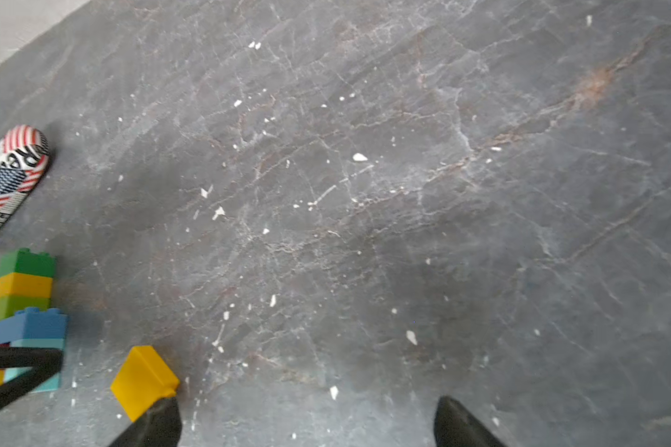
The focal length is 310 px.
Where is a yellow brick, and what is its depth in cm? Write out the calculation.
Pixel: (146, 381)
Endpoints: (115, 395), (165, 364)
Apparent size = sqrt((165 - 115)^2 + (395 - 364)^2) = 59 px
Physical size ≈ 3.9 cm
Depth = focal length * physical size / apparent size = 310 * 3.9 / 59 = 20.5 cm
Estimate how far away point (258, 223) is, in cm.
21.9
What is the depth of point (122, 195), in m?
0.29
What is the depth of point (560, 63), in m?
0.17
